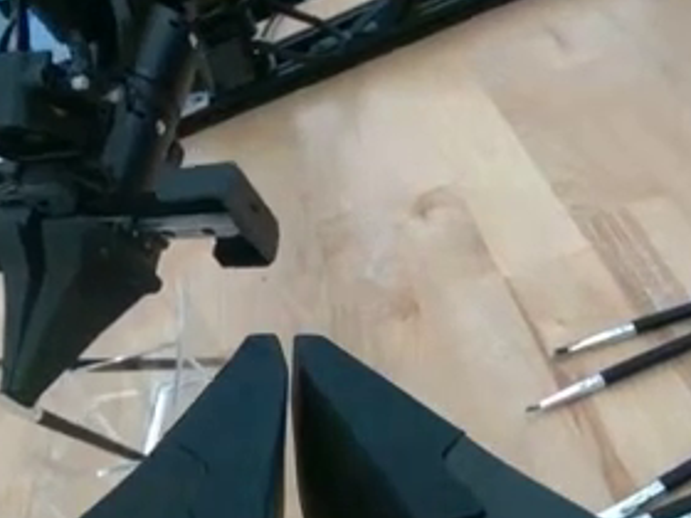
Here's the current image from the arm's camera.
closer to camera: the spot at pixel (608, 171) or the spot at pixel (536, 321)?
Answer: spot at pixel (536, 321)
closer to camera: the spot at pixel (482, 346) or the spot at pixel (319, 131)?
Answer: spot at pixel (482, 346)
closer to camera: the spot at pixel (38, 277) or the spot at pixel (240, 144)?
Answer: spot at pixel (38, 277)
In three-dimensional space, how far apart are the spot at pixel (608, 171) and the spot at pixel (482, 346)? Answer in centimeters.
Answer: 14.0
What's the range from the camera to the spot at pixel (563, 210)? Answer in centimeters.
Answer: 47.6
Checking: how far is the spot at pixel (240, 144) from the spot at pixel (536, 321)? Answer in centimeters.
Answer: 32.1
